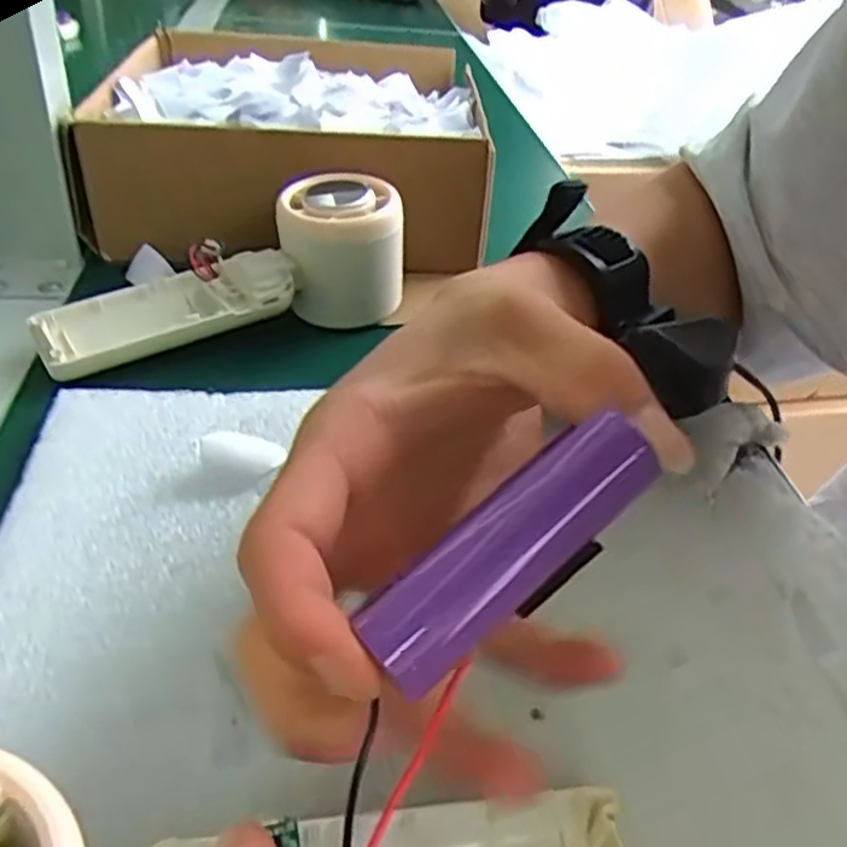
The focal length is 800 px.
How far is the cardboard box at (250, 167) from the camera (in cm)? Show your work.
Edge pixels: (69, 159), (492, 191)
Physical span: about 24.7 cm
Apparent span = sqrt((492 - 69)^2 + (191 - 159)^2) = 424 px
Distance from the camera = focal length * physical span / apparent span = 800 * 24.7 / 424 = 46.6 cm
